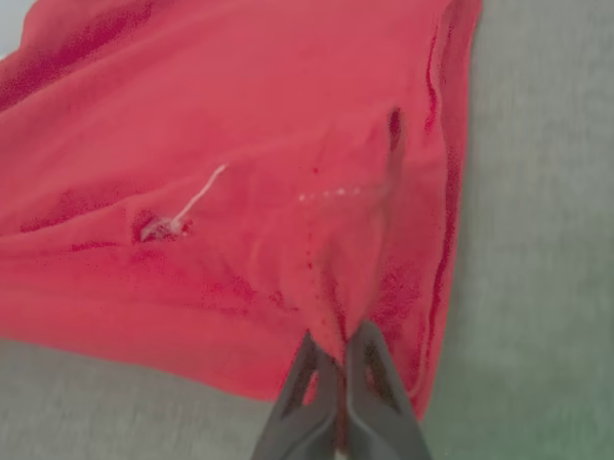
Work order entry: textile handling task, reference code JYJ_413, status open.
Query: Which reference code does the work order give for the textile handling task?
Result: The work order gives the reference code JYJ_413.
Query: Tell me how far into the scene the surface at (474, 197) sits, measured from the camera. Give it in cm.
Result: Seen from the camera, the surface at (474, 197) lies at a depth of 16.2 centimeters.
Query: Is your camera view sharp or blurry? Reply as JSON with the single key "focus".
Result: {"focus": "blurry"}
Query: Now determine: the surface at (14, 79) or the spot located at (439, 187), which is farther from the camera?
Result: For the surface at (14, 79) versus the spot located at (439, 187), the deeper object is the surface at (14, 79).
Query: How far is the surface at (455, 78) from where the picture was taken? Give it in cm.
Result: The z-distance from the camera to the surface at (455, 78) is 18.5 centimeters.
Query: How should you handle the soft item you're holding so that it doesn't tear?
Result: Keep a firm but gentle grip and lift it slowly, without yanking on the fabric.
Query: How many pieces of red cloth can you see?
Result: Just one
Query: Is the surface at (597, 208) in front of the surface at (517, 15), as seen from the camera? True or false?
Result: True.
